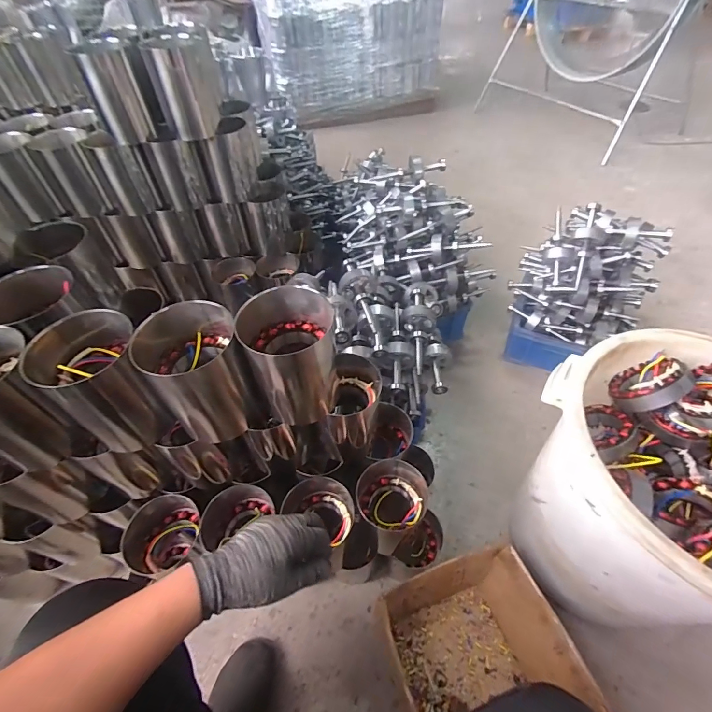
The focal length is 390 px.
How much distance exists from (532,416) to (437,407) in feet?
0.814

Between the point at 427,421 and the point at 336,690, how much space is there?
62.4cm

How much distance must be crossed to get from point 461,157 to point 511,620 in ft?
7.492

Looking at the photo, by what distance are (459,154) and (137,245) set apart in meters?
1.943

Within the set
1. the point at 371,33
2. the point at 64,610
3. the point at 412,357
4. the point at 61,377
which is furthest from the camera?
the point at 371,33

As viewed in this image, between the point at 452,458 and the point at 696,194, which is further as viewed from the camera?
the point at 696,194

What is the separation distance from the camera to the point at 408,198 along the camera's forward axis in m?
0.984

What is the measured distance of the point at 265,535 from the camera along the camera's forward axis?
431 mm

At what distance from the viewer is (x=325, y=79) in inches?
89.14

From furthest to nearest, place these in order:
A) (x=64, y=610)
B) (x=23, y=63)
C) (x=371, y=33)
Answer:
(x=371, y=33), (x=23, y=63), (x=64, y=610)

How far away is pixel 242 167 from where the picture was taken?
3.112 ft

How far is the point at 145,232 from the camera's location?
3.286 feet

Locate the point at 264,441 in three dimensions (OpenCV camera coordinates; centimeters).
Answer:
(-15.4, 14.3, 64.7)

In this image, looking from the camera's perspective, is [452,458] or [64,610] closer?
[64,610]

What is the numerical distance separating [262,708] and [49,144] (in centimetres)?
122.7

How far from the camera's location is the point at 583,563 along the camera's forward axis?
62.3cm

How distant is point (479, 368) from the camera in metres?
1.155

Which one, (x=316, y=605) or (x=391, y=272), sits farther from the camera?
(x=391, y=272)

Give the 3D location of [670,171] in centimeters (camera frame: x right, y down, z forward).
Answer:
(159.2, -93.5, 194.7)

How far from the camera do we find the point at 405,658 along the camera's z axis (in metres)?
0.728

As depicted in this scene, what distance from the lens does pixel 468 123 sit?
2.334 meters

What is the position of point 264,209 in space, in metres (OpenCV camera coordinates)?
(-0.241, -0.386, 1.013)

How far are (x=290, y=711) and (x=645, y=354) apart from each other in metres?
0.908
